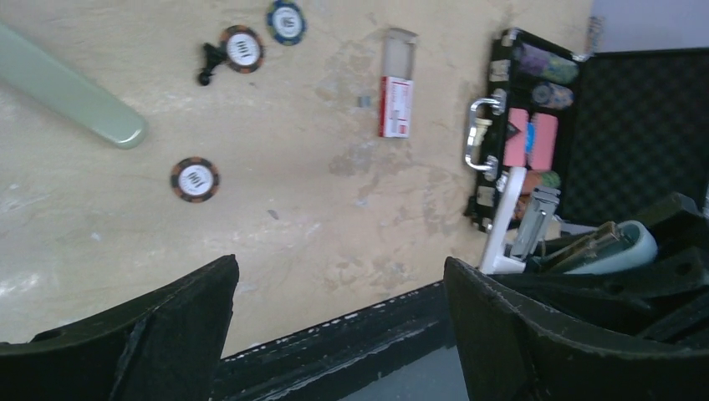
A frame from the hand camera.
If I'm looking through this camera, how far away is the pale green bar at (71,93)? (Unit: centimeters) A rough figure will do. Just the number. 22
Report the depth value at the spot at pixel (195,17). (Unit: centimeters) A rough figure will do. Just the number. 29
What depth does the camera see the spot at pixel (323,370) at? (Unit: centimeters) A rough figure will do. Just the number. 43
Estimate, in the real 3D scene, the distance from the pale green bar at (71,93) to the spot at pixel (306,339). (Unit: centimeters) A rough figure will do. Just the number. 32
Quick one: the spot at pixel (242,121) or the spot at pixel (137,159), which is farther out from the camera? spot at pixel (242,121)
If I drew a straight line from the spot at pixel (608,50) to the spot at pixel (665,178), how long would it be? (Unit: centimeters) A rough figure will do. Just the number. 29
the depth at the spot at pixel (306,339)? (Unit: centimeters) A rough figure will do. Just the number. 41
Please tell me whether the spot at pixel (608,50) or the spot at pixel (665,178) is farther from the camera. spot at pixel (608,50)
